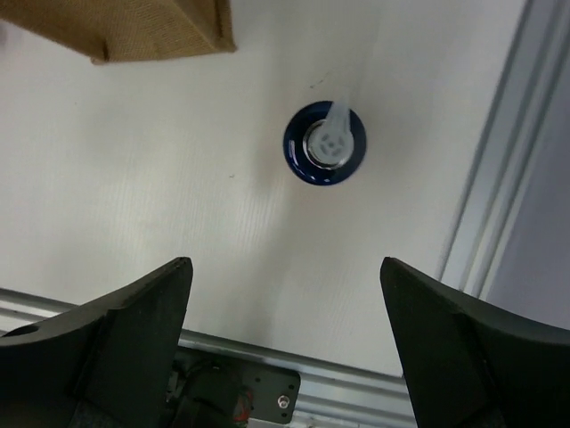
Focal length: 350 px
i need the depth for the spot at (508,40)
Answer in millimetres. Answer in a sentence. The depth of the spot at (508,40) is 337 mm.
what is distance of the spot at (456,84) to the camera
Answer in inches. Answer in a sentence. The spot at (456,84) is at a depth of 13.6 in.
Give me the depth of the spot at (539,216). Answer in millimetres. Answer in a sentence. The distance from the camera to the spot at (539,216) is 354 mm.
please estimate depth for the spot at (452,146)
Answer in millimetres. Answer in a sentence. The spot at (452,146) appears at a camera distance of 360 mm.
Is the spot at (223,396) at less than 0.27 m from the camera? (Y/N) N
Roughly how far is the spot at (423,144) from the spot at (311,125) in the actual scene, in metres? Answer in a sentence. The estimated distance from the spot at (311,125) to the spot at (423,144) is 0.193 m.
